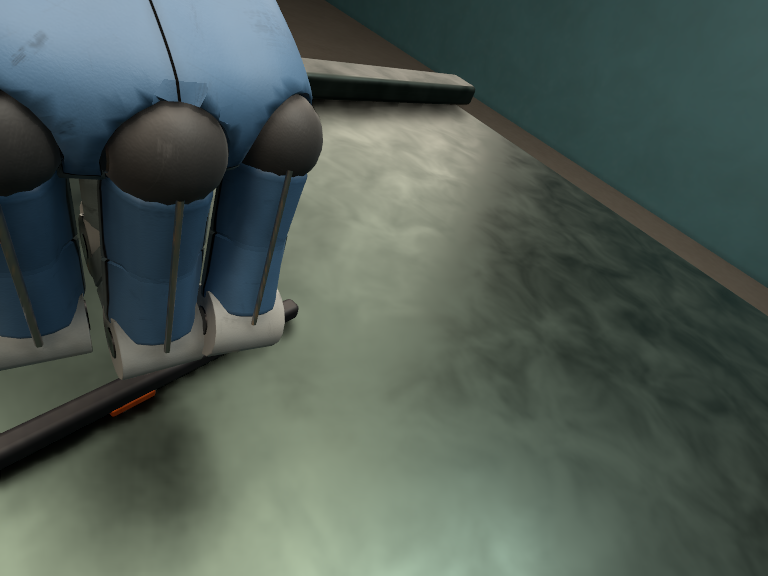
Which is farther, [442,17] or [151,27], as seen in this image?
[442,17]

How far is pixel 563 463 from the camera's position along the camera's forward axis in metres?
0.31

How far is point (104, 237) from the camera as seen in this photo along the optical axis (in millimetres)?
123

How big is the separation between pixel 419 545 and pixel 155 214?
21.7cm

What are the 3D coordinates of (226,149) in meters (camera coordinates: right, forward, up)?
(-0.042, 0.116, 0.037)

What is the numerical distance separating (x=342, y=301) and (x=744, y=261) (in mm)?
3880

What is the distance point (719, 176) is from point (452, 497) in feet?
12.69

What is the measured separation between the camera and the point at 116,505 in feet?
0.68

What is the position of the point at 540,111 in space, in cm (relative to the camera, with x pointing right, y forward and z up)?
(143.8, 397.6, 162.2)

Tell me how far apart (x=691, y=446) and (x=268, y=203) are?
0.40 m

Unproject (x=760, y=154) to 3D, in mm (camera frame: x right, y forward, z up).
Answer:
(2575, 2958, 913)

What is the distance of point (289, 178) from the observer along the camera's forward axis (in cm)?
13.5

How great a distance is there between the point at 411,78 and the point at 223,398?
696 mm

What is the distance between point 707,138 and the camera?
3145mm

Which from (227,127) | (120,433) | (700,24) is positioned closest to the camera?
(227,127)

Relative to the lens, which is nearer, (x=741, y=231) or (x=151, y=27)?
(x=151, y=27)

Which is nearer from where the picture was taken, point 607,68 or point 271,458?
point 271,458

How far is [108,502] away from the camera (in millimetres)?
206

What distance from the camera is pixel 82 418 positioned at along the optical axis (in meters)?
0.22

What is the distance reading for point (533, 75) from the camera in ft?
12.93

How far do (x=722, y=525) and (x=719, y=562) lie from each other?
0.03 metres

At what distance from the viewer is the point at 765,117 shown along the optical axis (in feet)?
9.50

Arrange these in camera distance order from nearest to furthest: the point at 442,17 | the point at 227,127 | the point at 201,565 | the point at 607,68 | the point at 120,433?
the point at 227,127 → the point at 201,565 → the point at 120,433 → the point at 607,68 → the point at 442,17
